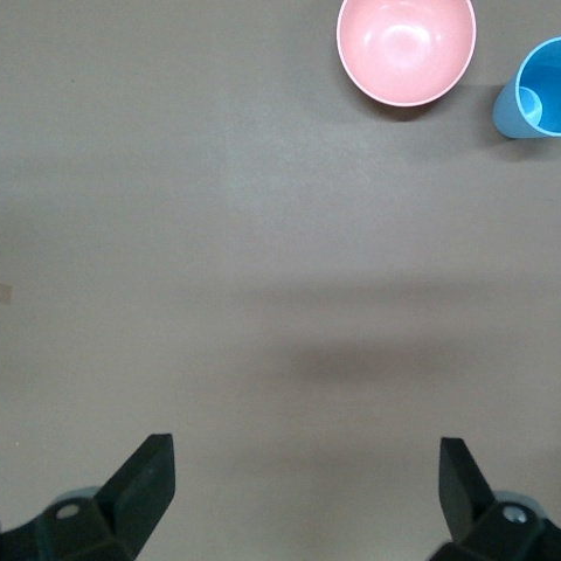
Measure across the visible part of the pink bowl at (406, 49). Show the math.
Real size ≈ 13.1 cm
Edge pixels: (339, 53), (472, 53)
Apparent size = 472 - 339 = 133 px
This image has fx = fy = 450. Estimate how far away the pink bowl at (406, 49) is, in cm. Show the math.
Depth = focal length * real size / apparent size = 450 * 13.1 / 133 = 44.3 cm
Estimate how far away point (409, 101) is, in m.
0.46
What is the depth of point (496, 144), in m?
0.50
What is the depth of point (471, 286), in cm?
52.9
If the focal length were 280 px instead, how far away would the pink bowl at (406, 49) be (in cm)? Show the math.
Depth = focal length * real size / apparent size = 280 * 13.1 / 133 = 27.6 cm
